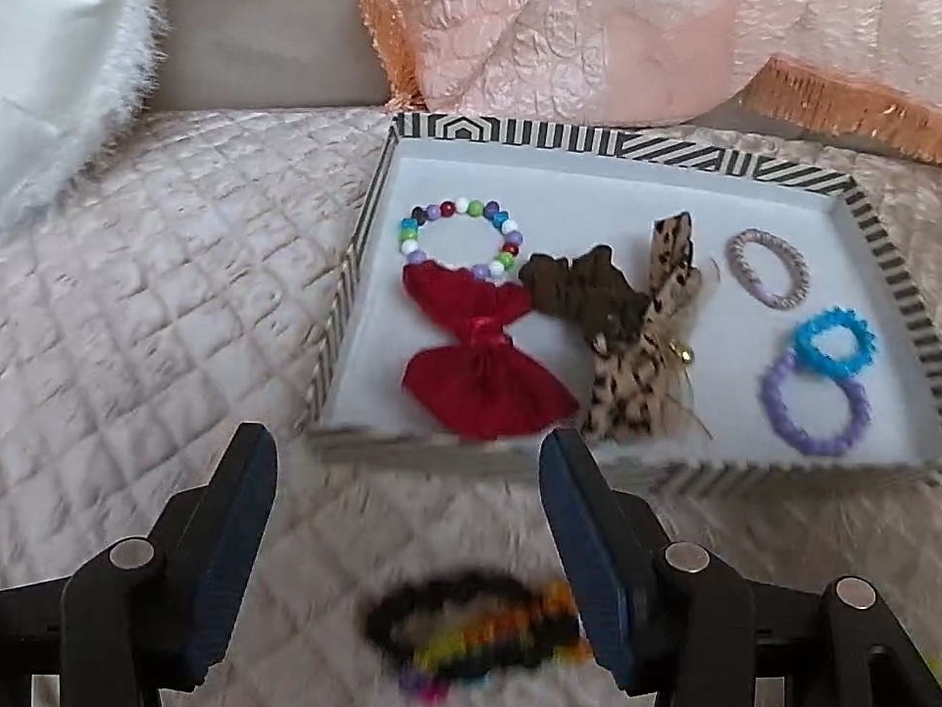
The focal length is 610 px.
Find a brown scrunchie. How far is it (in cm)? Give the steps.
Location: (575, 289)
Opposite edges: (534, 253), (642, 324)
Size in the image = sqrt((642 - 534)**2 + (324 - 253)**2) = 129 px
Actual size ~ 6.6 cm
Depth = focal length * actual size / size in the image = 610 * 6.6 / 129 = 31.2 cm
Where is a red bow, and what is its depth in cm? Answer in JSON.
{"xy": [482, 368], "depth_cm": 25.6}
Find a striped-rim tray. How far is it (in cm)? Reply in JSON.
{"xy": [894, 284], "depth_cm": 28.6}
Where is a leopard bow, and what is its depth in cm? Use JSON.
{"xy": [649, 343], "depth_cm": 26.3}
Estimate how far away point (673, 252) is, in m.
0.289
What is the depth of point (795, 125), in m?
0.413
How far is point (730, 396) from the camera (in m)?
0.268
